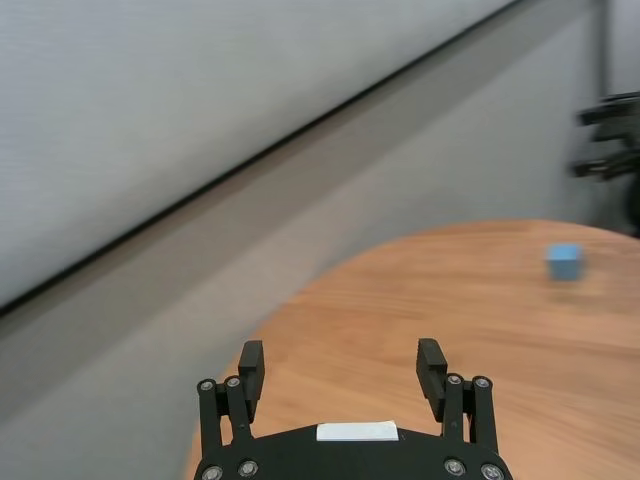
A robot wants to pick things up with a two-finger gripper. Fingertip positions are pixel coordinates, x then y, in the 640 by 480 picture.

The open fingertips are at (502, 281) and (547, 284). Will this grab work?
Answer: No

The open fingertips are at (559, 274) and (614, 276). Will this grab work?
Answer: No

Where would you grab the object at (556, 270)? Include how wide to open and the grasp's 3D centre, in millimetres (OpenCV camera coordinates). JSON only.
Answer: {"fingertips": [[542, 268], [593, 268]], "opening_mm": 52, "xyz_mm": [293, 28, 453]}

